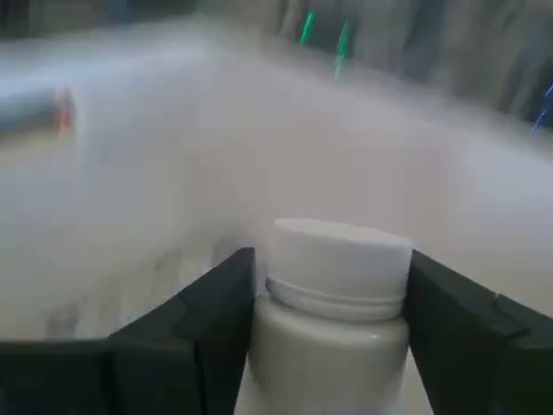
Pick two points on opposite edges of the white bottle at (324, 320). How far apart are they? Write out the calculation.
True size ≈ 3.6 cm
Edges: (255, 313), (407, 329)
Size in the image = √((407 - 255)² + (329 - 313)²) = 153 px
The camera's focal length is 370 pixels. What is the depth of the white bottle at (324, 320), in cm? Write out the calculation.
Depth = focal length · true size / size in the image = 370 · 3.6 / 153 = 8.7 cm
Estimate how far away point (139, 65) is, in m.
0.248
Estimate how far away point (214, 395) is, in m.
0.069
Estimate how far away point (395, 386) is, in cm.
8.7
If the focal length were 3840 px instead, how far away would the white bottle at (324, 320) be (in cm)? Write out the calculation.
Depth = focal length · true size / size in the image = 3840 · 3.6 / 153 = 90.4 cm
